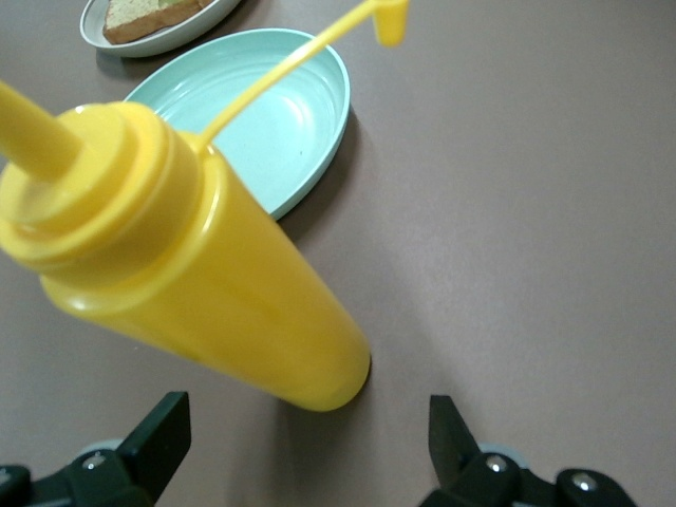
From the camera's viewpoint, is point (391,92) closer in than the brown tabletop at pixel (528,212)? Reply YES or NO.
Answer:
NO
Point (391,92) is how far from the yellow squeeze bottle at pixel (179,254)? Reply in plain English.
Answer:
Straight-line distance, the yellow squeeze bottle at pixel (179,254) to point (391,92): 240 millimeters.
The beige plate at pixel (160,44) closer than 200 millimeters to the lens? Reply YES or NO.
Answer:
NO
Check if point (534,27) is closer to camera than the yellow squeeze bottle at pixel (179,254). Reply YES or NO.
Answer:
NO
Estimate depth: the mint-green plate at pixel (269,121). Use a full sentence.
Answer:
Along the camera's viewing axis, the mint-green plate at pixel (269,121) is 289 millimeters out.
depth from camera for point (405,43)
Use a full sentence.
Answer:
From where the picture was taken, point (405,43) is about 299 millimeters away.
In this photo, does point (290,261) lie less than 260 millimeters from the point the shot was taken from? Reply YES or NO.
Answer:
YES
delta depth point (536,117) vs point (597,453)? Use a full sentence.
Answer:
Along the depth axis, point (536,117) lies beyond point (597,453) by 81 millimeters.
